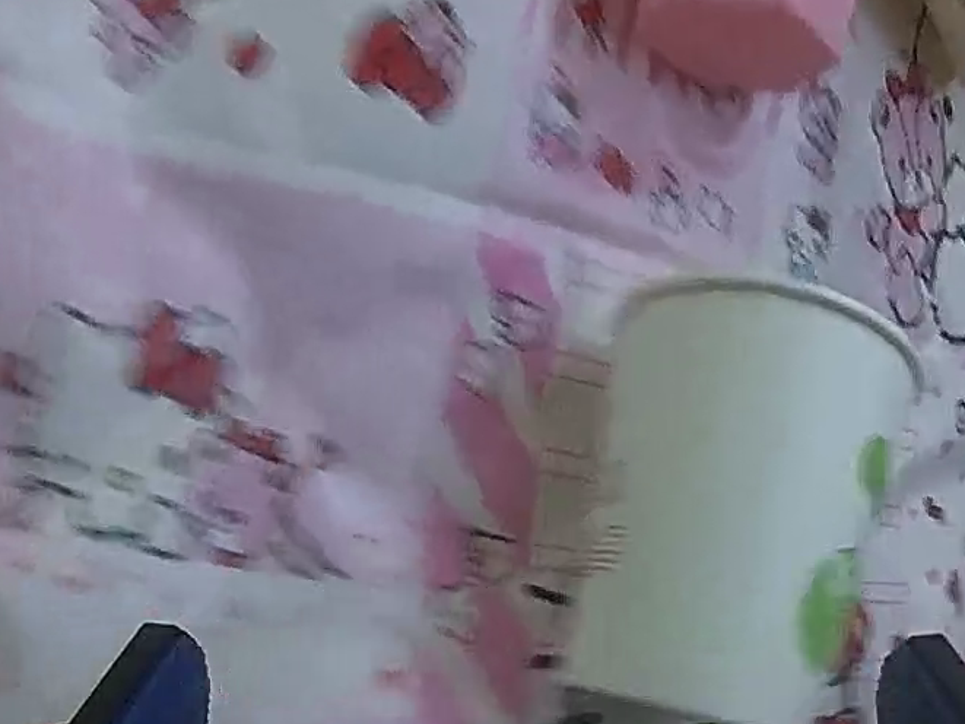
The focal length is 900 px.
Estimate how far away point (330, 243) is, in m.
0.194
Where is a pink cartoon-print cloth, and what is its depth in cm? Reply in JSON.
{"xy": [60, 146], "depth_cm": 16.6}
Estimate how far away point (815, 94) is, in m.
0.248
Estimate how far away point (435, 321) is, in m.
0.204
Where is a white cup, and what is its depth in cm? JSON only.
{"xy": [756, 403], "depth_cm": 15.9}
